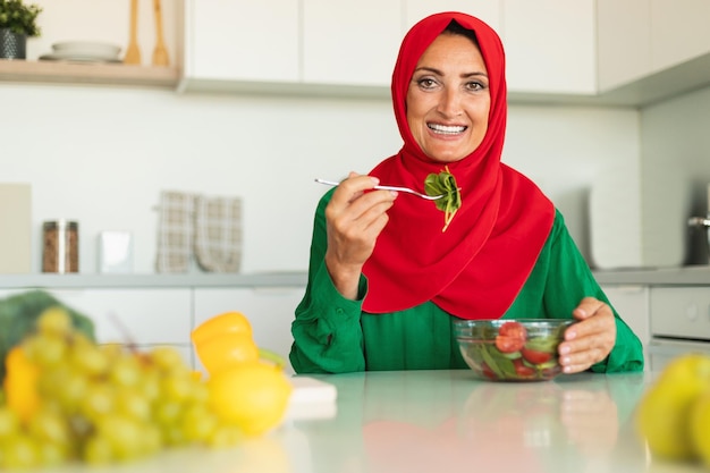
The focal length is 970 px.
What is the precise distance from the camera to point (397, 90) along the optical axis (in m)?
2.18

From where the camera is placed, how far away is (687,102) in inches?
154

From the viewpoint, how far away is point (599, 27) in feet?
12.8

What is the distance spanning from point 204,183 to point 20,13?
36.7 inches

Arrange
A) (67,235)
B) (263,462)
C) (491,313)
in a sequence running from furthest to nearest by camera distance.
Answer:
(67,235) → (491,313) → (263,462)

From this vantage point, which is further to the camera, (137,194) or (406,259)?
(137,194)

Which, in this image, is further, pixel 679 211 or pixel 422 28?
pixel 679 211

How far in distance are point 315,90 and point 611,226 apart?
138cm

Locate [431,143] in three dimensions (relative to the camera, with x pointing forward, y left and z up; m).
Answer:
(2.13, -0.17, 0.20)

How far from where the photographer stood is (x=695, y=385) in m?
0.70

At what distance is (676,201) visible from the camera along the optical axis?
3984mm

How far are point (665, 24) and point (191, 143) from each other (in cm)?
185

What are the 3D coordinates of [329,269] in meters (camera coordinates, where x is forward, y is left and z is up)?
(1.68, 0.04, -0.06)

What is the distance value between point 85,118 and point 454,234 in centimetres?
219

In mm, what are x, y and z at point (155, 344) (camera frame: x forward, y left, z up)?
(3293, 676, -366)

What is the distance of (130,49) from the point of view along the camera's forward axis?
374 centimetres

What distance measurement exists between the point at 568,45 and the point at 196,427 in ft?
11.4

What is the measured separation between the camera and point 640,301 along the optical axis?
11.0 ft

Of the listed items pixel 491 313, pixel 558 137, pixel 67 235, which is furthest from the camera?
pixel 558 137

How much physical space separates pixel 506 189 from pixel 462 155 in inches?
4.8

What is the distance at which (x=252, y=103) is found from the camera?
3912 mm

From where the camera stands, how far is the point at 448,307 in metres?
1.98

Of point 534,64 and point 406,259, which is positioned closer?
point 406,259
